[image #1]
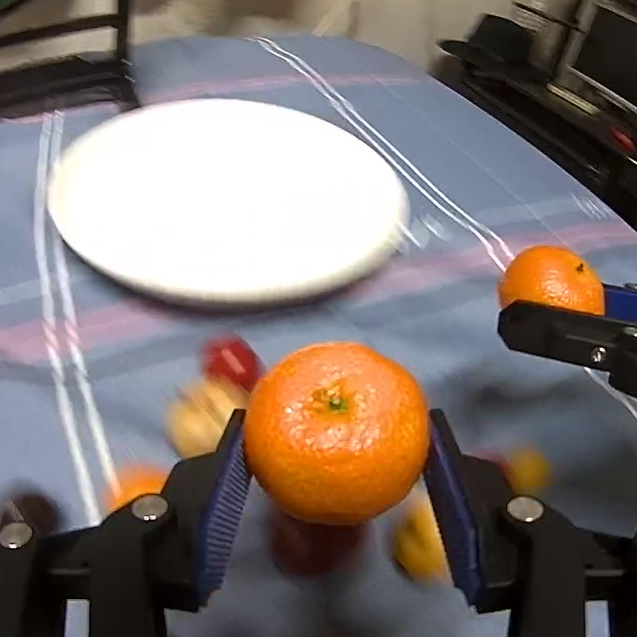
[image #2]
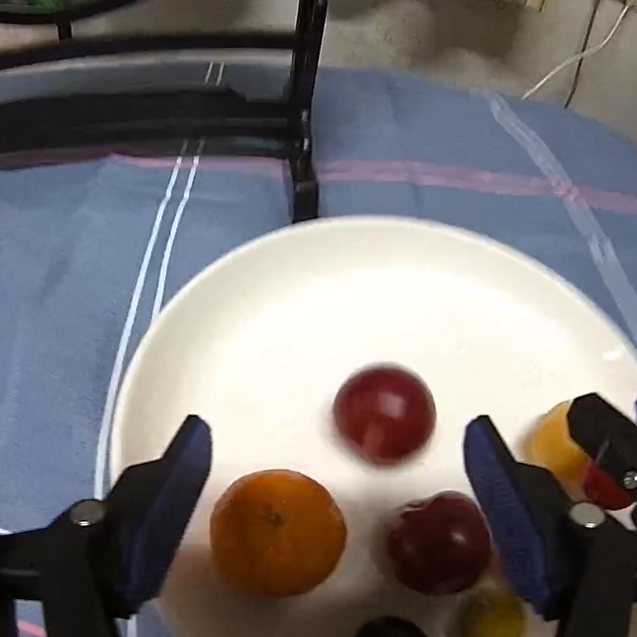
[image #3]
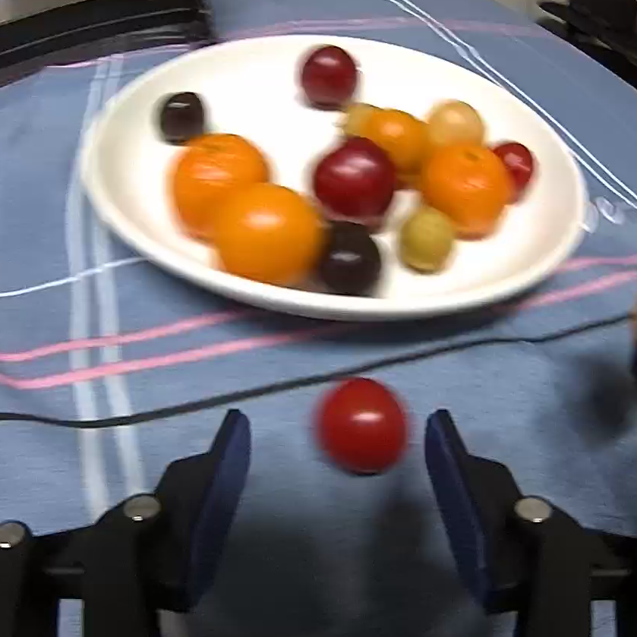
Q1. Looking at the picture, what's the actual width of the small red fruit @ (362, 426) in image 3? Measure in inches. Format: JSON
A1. {"result_in": 1.1}

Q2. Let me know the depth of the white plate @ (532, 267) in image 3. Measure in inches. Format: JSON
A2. {"result_in": 6.4}

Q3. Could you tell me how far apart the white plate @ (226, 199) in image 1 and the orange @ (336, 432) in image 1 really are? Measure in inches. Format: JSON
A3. {"result_in": 11.0}

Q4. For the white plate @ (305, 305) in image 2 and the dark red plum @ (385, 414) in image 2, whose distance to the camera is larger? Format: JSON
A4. {"result": "white plate"}

